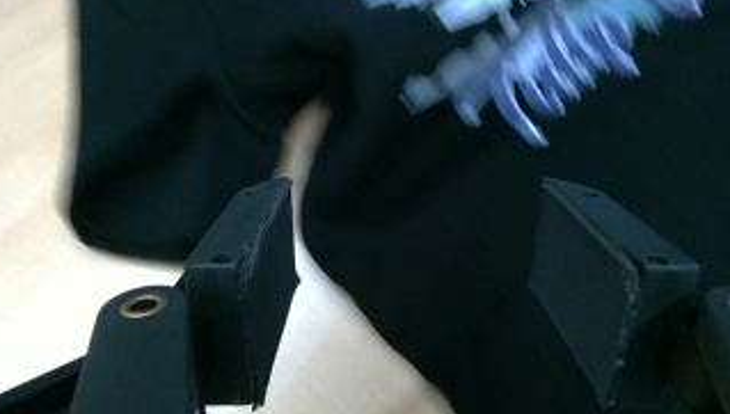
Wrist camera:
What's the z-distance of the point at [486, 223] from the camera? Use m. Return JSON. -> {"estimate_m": 0.171}
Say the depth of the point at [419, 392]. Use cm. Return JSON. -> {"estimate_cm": 15.2}
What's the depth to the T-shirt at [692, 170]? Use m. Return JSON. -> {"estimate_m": 0.172}
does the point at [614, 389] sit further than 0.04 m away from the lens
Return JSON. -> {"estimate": true}
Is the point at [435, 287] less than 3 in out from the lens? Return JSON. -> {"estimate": false}
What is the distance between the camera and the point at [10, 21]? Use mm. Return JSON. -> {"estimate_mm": 256}
